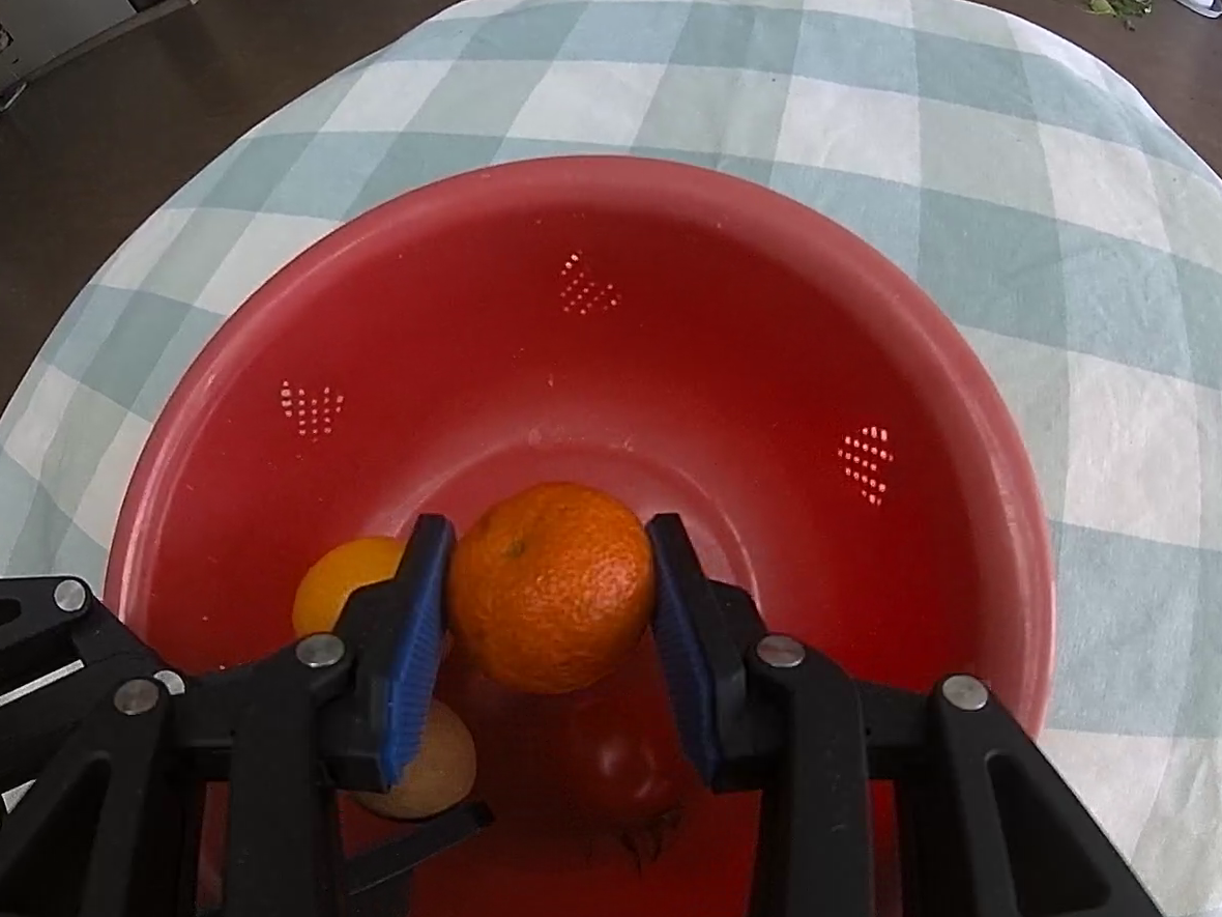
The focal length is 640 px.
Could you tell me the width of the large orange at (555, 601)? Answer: ~35 mm
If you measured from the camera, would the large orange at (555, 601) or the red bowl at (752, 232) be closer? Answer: The large orange
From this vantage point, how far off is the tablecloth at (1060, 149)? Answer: ~167 mm
